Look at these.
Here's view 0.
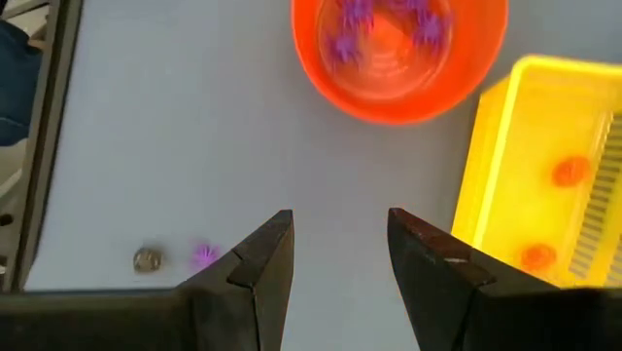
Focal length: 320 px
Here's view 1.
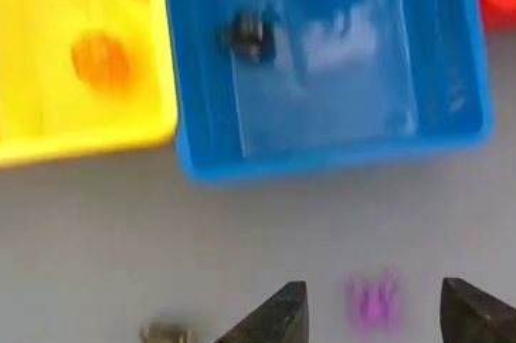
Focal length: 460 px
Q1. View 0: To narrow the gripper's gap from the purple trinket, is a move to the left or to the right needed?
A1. Left

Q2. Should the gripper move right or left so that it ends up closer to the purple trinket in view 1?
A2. Right

